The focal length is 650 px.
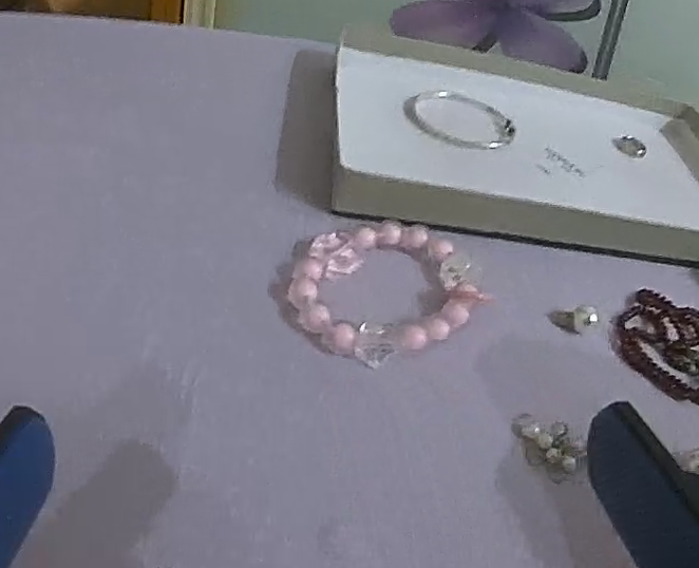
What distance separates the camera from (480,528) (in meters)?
0.20

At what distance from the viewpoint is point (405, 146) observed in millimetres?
374

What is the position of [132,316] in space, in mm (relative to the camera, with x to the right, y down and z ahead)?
(-85, 13, 244)

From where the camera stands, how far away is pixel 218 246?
282mm

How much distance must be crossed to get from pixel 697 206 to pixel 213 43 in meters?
0.36

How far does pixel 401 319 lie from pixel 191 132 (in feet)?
0.55

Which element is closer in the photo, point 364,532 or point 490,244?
point 364,532

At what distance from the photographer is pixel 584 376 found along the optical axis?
0.866 feet

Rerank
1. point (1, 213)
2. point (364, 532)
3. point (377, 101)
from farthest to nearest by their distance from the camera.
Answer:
point (377, 101) > point (1, 213) > point (364, 532)

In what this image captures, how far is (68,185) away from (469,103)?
27.1 cm

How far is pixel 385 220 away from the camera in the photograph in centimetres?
31.9

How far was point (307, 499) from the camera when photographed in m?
0.20

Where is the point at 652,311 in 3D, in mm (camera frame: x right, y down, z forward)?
(151, 16, 299)

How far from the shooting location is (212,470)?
0.666 feet

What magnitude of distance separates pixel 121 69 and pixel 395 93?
7.27 inches

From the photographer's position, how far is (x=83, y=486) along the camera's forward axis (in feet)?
0.62

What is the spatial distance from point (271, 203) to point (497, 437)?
0.16m

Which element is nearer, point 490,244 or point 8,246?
point 8,246

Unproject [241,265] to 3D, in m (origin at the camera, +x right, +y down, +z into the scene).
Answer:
(-0.046, -0.008, 0.276)

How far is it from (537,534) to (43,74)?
0.38 m

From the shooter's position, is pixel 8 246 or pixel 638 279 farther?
pixel 638 279

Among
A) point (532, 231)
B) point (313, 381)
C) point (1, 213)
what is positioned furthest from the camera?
point (532, 231)

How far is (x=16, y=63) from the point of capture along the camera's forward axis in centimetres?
37.5
